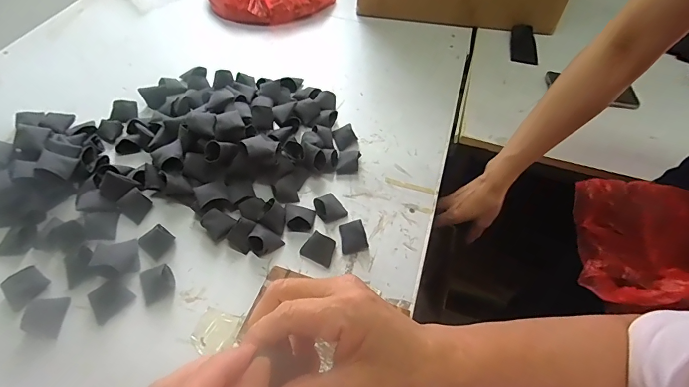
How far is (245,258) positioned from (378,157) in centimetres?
26.5

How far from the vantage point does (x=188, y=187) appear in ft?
1.816

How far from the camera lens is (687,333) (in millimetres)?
262

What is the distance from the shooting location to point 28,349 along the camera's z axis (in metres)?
0.431

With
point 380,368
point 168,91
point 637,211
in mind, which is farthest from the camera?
point 168,91

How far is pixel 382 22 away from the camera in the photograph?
904mm

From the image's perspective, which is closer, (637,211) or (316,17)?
(637,211)

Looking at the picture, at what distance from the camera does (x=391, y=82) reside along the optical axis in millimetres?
774

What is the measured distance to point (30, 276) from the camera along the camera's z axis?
474 millimetres

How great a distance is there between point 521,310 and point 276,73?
2.445 feet

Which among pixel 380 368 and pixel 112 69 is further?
pixel 112 69

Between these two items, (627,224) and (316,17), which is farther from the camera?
(316,17)

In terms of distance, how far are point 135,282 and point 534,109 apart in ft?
1.846

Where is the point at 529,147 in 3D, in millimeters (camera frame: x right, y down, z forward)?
(259, -64, 553)

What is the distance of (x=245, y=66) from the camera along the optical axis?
801mm

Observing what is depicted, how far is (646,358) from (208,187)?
1.611 ft

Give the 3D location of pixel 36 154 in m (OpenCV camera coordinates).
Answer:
(-0.429, -0.054, 0.551)

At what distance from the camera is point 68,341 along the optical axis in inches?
17.34

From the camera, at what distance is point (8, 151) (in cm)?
54.9

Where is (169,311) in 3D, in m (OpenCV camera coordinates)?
(-0.208, 0.139, 0.468)

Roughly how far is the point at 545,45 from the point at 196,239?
0.775 metres

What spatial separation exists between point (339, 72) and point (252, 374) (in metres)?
0.657

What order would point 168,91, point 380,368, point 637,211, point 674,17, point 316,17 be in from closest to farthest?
point 380,368 → point 674,17 → point 637,211 → point 168,91 → point 316,17
